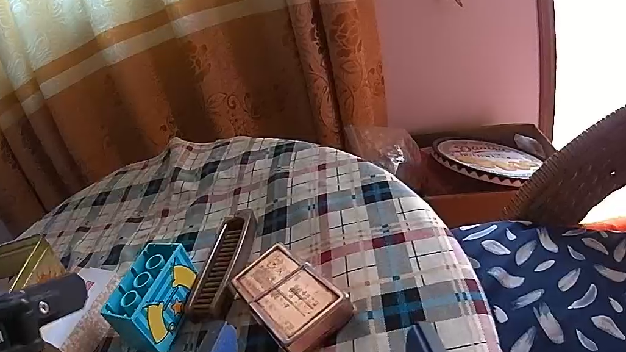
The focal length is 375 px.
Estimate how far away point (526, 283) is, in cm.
25.7
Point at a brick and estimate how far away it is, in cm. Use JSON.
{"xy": [151, 294], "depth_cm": 19.9}
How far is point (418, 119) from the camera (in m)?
0.823
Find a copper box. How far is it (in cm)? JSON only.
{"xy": [294, 300], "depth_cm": 19.8}
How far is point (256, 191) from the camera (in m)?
0.322
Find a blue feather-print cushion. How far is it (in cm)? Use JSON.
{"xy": [620, 330], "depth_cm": 20.1}
